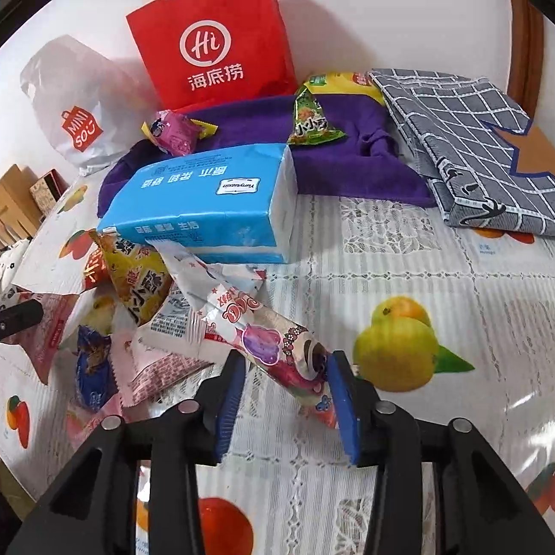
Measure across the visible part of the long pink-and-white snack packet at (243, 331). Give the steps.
Real size ≈ 2.4 cm
Edges: (231, 345), (267, 307)
Size in pixels = √((267 − 231)² + (345 − 307)²) = 52 px
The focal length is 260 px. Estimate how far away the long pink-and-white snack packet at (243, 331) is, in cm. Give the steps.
Depth = focal length × real size / size in pixels = 260 × 2.4 / 52 = 12.0 cm
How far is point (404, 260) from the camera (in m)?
0.176
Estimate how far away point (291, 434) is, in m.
0.126
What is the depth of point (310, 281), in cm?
18.0
